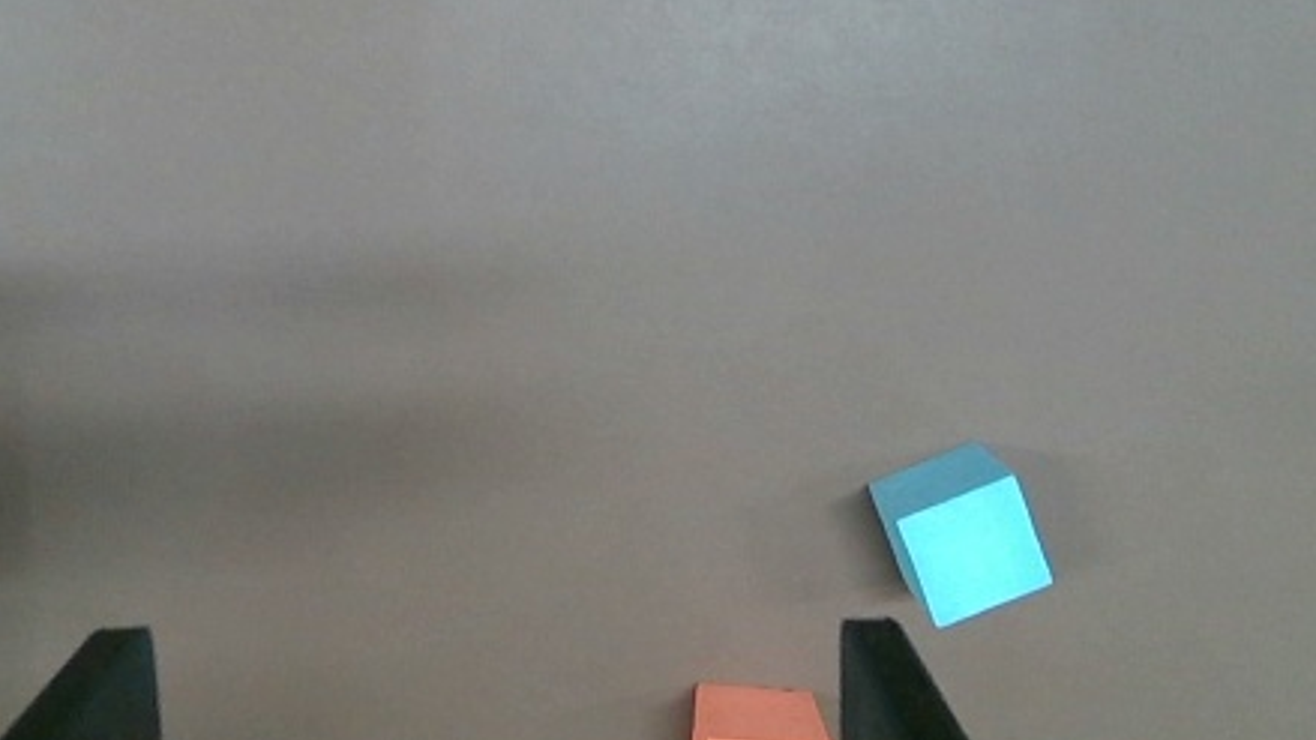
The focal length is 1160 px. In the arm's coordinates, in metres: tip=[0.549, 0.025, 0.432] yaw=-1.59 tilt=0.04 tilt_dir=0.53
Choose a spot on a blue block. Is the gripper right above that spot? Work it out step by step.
Blue block: at (954, 516)
Where the gripper would land: (568, 261)
Offset right in the picture: about 0.186 m
Offset up in the picture: about -0.120 m
Picture right, in the arm's axes = (cos(yaw), sin(yaw)) = (cos(-1.59), sin(-1.59)) = (-0.019, -1.000)
Picture up, in the arm's axes = (-sin(yaw), cos(yaw)) = (1.000, -0.019)
Move = offset right * picture right + offset up * picture up = 0.186 * (-0.019, -1.000) + (-0.120) * (1.000, -0.019) = (-0.124, -0.184) m
Target = tip + move = (0.549, 0.025) + (-0.124, -0.184) = (0.425, -0.159) m
Length of the move = sqrt((-0.124)^2 + (-0.184)^2) = 0.222 m
Lined up (within 0.02 m)? 0.222 >= 0.02, so no
